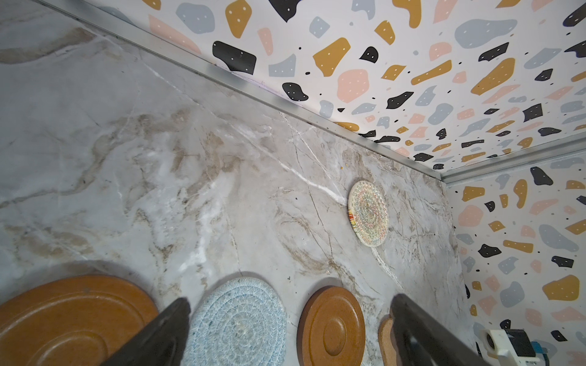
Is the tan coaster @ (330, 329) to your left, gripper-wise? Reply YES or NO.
NO.

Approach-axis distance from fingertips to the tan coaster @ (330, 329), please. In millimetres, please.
99 millimetres.

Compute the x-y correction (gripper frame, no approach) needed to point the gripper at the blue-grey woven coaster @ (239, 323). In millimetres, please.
48 millimetres left; 112 millimetres down.

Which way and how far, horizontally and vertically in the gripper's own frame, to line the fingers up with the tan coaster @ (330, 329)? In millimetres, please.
55 millimetres right; 176 millimetres down.

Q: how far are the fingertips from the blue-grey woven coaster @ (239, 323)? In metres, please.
0.140 metres.

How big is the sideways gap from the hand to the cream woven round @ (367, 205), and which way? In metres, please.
0.142 metres right.

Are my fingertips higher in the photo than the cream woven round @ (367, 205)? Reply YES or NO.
NO.

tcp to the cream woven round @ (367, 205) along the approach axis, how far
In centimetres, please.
25.2 centimetres.

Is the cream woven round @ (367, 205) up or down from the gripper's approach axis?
Down.

